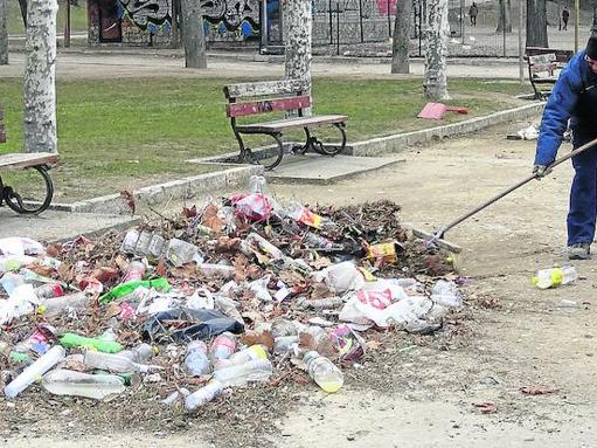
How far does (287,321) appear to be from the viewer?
19.8 feet

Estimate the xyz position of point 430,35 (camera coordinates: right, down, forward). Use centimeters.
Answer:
(203, -289, 1866)

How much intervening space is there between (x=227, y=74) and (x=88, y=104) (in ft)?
31.1

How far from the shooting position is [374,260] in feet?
24.3

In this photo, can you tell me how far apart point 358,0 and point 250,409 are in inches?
1518

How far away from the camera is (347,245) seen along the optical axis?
7.54 m

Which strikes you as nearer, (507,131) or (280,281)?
(280,281)

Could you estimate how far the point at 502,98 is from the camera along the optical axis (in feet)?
64.7

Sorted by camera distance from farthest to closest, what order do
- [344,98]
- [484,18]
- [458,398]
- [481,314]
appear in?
[484,18]
[344,98]
[481,314]
[458,398]

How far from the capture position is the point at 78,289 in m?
6.53

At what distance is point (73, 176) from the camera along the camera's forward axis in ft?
35.2

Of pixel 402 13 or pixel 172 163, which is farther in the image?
pixel 402 13

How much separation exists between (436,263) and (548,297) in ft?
2.80

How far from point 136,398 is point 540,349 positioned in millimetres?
2006

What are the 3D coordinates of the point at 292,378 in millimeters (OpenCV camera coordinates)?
(-26, 675, 5309)

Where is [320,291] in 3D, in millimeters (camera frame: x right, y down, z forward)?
(121, 369, 6608)

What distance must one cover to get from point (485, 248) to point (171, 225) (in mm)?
2175

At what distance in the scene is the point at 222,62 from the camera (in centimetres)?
3488

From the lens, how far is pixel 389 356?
5.70 meters

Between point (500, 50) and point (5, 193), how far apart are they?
30.0 m

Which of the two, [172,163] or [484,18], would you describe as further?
[484,18]

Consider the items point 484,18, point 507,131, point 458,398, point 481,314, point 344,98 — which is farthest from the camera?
point 484,18

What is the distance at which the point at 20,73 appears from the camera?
88.2 ft
